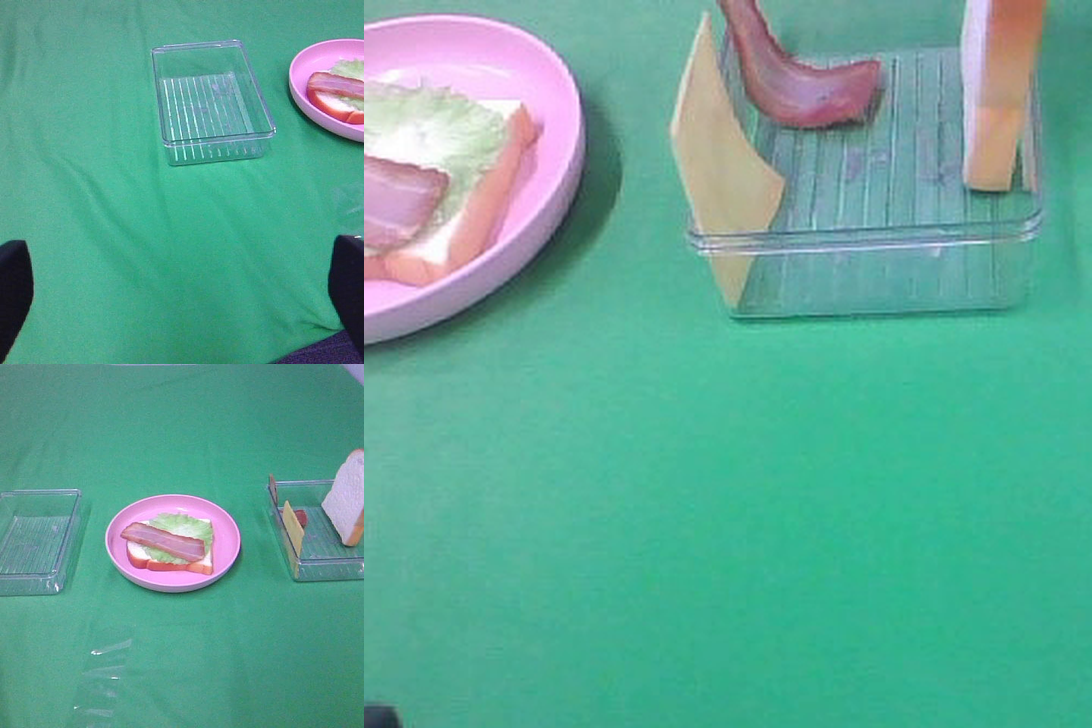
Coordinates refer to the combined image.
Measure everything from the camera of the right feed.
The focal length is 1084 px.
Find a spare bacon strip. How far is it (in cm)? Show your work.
Location: (806, 83)
Edges: (733, 45), (869, 113)
Size in pixels = √((869 - 733)² + (113 - 45)²) = 152 px
Real size ≈ 6.9 cm
Depth = focal length × real size / size in pixels = 1084 × 6.9 / 152 = 49.2 cm
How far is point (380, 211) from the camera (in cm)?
46.7
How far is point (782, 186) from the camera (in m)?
0.49
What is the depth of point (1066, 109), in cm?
49.5
